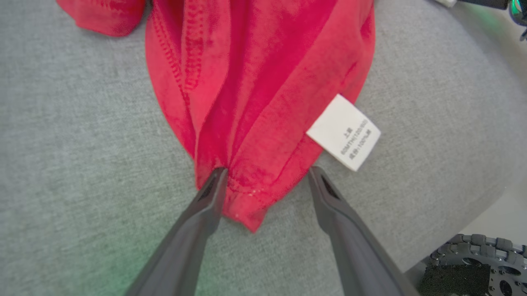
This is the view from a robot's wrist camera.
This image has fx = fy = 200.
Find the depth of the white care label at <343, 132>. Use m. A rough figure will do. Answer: 0.11
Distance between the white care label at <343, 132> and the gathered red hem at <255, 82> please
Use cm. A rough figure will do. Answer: 6
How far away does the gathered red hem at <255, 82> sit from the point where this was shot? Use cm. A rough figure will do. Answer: 11
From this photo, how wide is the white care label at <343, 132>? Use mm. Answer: 36
